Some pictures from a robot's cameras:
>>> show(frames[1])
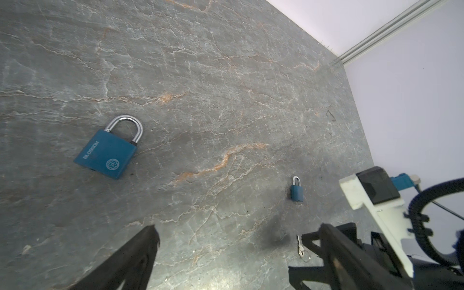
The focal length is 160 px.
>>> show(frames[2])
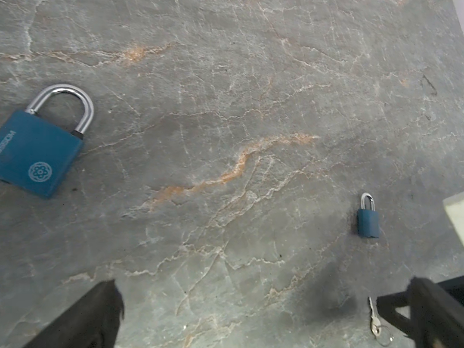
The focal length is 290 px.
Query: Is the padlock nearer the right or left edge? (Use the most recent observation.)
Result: left
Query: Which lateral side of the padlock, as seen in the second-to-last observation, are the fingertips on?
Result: right
